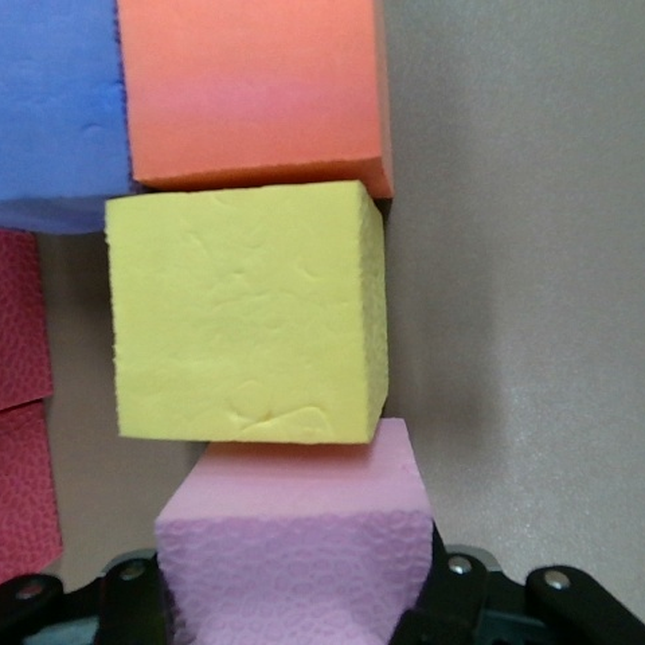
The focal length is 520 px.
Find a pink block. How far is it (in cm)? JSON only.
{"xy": [294, 544], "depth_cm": 11.4}
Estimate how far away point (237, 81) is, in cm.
11.6
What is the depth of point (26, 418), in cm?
18.7
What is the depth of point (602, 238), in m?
0.162
